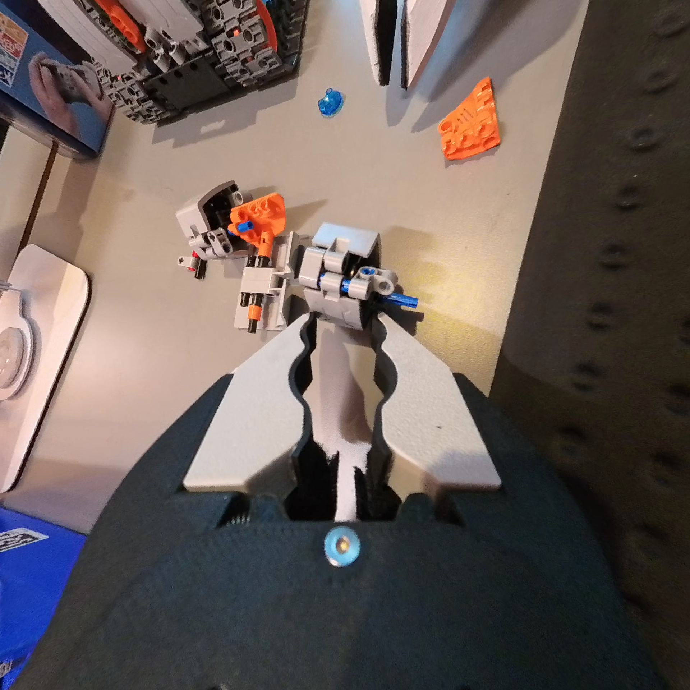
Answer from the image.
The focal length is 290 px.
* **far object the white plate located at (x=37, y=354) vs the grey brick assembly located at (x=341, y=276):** white plate
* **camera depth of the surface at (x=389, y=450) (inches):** 2.7
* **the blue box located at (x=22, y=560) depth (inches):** 7.0
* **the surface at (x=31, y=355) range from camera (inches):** 11.0
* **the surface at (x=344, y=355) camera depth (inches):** 6.2
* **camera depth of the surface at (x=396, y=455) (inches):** 2.7
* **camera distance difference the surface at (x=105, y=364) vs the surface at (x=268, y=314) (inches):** 2.4
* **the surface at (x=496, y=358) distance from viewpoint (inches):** 5.1
